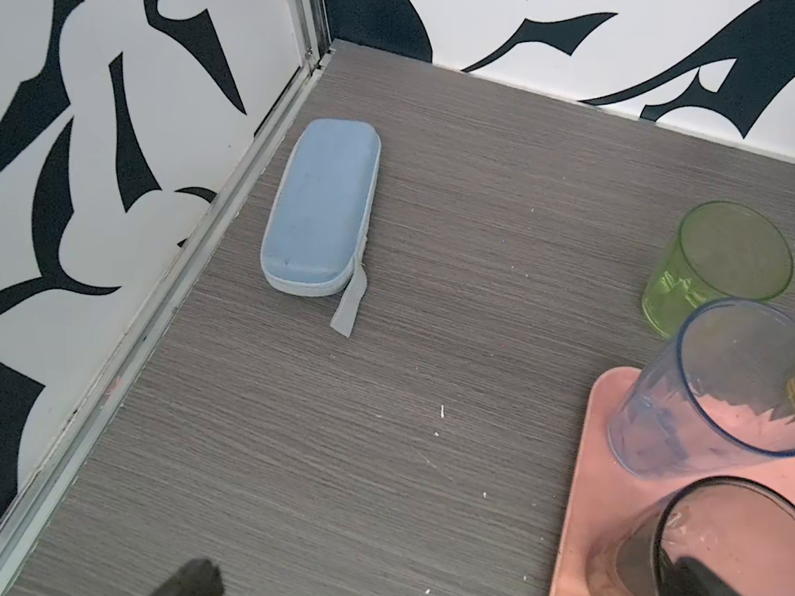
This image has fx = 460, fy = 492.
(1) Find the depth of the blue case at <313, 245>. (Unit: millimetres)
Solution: Depth: 390 mm.
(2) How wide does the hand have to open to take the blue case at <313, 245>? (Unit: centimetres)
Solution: 8.4 cm or so.
